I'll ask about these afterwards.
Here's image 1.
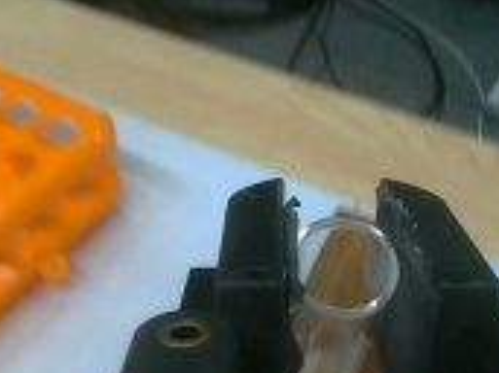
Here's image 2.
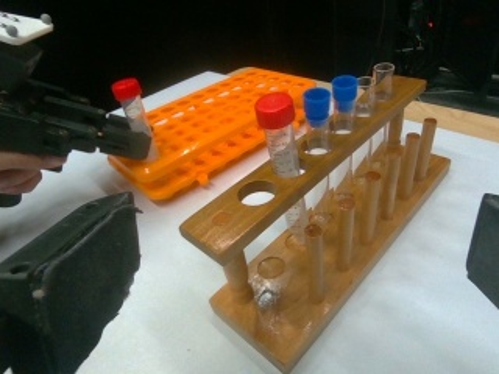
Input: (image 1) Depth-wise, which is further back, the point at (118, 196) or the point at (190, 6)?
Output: The point at (190, 6).
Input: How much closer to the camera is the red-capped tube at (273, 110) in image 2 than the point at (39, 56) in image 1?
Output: 23.7 cm.
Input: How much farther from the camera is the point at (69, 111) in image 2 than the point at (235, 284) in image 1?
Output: 22.7 cm.
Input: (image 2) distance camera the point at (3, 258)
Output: 31.9 cm.
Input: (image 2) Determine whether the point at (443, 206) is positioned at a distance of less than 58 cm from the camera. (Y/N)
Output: Y.
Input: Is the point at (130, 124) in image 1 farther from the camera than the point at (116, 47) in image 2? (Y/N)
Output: N.
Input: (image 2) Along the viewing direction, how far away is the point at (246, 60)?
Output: 162.5 cm.
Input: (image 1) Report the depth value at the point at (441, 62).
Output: 147.7 cm.
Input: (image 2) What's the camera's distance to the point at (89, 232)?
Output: 7.2 cm.
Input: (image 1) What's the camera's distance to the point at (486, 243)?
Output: 29.1 cm.
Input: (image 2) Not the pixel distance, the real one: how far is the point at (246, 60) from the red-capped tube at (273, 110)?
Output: 156.1 cm.
